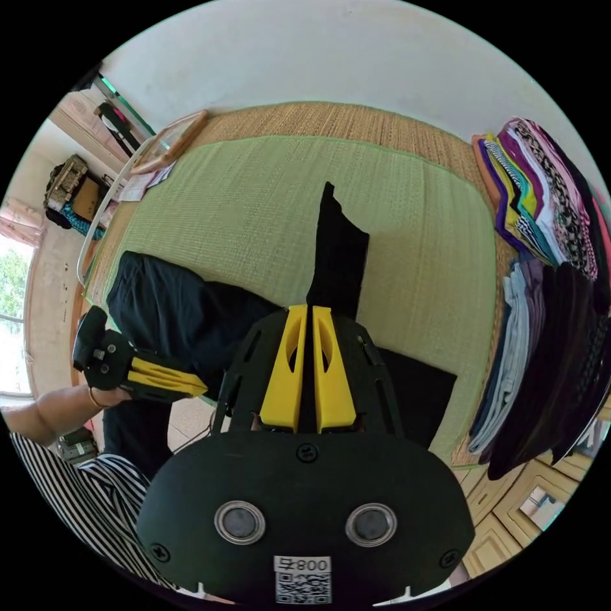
distance camera to the surface at 160,310 = 32.5 centimeters
depth at the surface at 291,159 = 35.6 centimeters
sensor-to-surface at 459,253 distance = 27.4 centimeters
camera-to-surface at 411,229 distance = 29.3 centimeters
